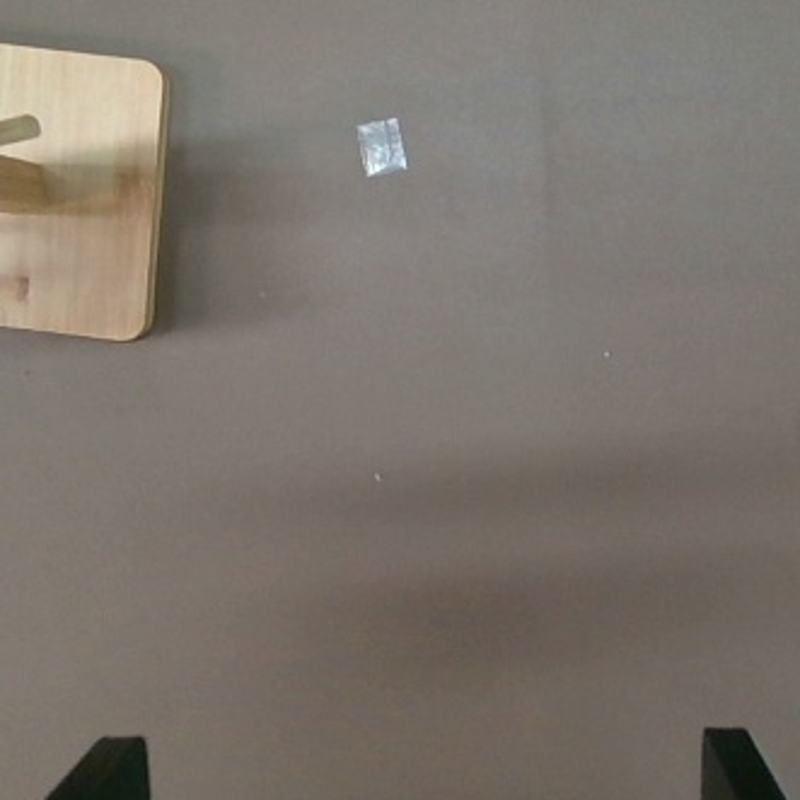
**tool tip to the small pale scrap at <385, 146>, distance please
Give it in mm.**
424mm

